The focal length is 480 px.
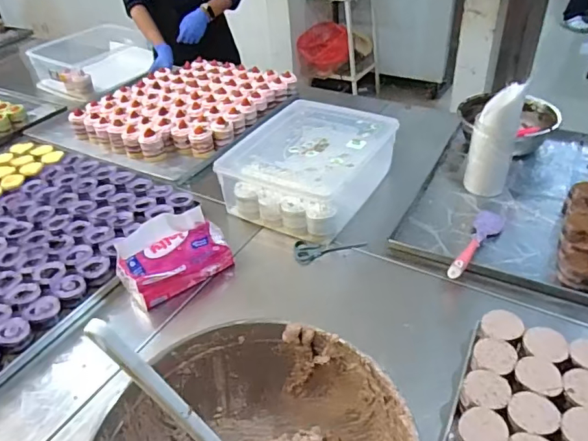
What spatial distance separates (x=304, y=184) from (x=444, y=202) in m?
0.33

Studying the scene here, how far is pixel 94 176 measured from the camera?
1146 mm

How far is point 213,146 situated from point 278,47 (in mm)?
1642

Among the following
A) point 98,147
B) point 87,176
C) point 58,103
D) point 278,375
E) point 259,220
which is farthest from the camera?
point 58,103

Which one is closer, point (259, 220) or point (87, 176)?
point (259, 220)

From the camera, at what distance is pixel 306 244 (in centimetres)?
97.0

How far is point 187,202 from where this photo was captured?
1058 millimetres

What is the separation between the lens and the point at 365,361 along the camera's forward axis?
0.55 meters

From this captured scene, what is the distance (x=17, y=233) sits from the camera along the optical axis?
1.00m

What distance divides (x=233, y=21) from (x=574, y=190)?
2.24 meters

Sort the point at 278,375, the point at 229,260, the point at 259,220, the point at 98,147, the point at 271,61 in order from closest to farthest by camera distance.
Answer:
1. the point at 278,375
2. the point at 229,260
3. the point at 259,220
4. the point at 98,147
5. the point at 271,61

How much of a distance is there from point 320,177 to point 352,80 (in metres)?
2.02

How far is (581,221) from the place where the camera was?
0.89 m

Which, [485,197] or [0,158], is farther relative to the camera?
[0,158]

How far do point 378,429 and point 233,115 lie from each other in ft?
3.11

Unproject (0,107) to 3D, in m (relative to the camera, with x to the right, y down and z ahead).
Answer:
(-0.885, -0.340, 1.460)

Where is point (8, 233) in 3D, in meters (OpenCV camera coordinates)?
(-0.590, 0.028, 1.000)

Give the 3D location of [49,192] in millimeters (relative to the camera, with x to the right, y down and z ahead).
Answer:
(-560, -63, 1107)

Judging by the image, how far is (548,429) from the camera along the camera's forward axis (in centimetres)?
58.9

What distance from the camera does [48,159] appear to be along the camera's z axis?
1212mm

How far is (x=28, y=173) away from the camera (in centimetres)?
117.4

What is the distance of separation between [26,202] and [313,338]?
81.3 centimetres

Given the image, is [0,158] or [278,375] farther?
[0,158]
